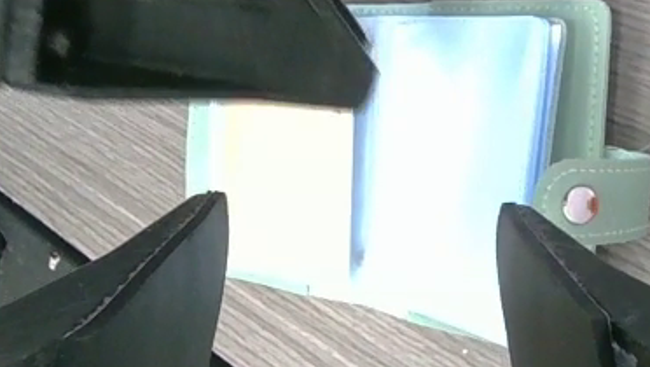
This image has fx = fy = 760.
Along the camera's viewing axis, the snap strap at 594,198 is 194 millimeters out.
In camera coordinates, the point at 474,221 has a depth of 228 millimeters.
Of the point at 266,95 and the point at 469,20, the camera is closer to the point at 266,95.
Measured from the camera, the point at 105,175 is 333 millimeters away.
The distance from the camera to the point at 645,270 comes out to 216 millimeters.
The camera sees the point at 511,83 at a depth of 217 millimeters.
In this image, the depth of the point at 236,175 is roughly 274 millimeters.
